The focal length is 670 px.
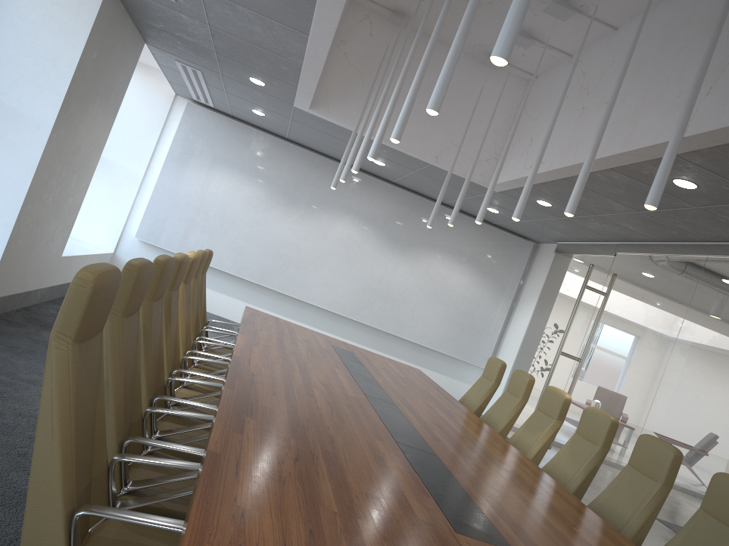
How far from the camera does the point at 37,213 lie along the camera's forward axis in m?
7.00

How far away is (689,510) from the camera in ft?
21.2

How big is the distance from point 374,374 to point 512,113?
14.9 feet

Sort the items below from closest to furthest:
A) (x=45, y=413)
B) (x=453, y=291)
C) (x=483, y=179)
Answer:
1. (x=45, y=413)
2. (x=483, y=179)
3. (x=453, y=291)

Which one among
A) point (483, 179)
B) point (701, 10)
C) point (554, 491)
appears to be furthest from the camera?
point (483, 179)

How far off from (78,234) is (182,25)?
5.49 m

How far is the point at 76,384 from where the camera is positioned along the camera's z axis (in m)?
2.25

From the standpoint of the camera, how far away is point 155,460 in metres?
2.74

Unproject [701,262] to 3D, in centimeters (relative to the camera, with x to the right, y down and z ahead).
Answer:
(386, -13, 767)

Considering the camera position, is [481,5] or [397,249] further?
[397,249]

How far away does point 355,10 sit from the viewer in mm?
8662

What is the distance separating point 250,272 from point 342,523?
9.53m

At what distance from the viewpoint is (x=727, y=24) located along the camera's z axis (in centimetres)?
485

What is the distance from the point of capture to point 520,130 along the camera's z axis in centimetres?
862

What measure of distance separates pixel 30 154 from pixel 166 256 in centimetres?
344

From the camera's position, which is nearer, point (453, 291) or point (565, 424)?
point (565, 424)

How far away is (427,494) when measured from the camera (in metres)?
3.01

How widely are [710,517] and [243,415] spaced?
2745 mm

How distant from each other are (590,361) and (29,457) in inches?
286

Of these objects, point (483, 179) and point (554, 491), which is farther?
point (483, 179)

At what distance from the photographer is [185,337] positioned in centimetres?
568

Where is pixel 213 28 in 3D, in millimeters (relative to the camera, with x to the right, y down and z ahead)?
(-1514, -2449, 6718)

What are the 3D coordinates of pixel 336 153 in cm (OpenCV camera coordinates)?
(-47, -200, 1117)
